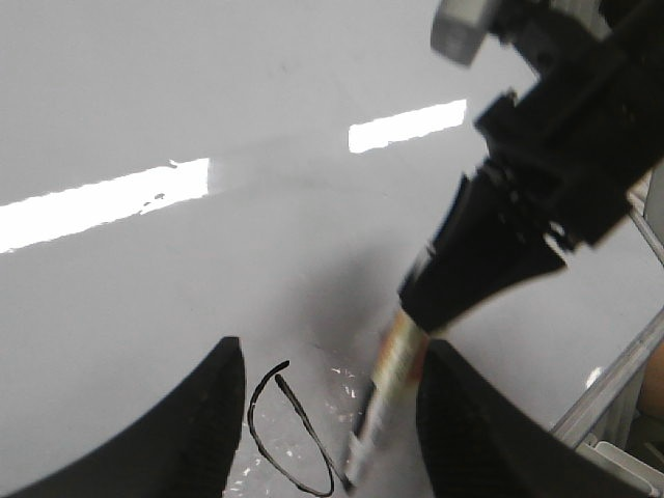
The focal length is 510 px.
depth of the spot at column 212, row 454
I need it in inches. 3.5 in.
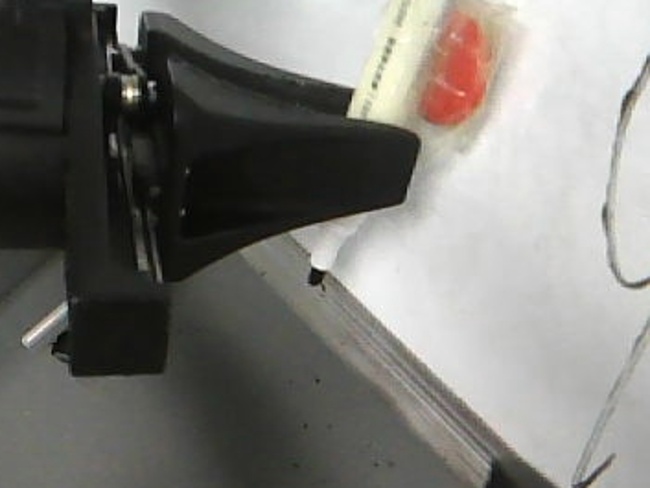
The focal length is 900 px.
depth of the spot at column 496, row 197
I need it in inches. 9.8 in.
